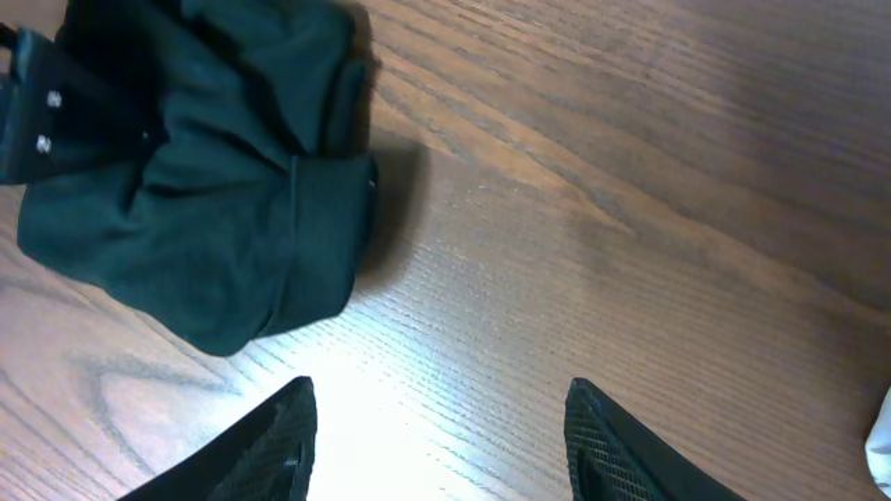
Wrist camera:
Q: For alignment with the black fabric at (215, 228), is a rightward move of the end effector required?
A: No
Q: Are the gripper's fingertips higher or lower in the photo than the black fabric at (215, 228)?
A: Lower
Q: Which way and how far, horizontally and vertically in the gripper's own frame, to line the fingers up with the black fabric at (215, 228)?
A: Left by 0.124 m, down by 0.021 m
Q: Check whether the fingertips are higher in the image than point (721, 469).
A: Yes
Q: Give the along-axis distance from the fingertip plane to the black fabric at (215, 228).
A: 0.154 m
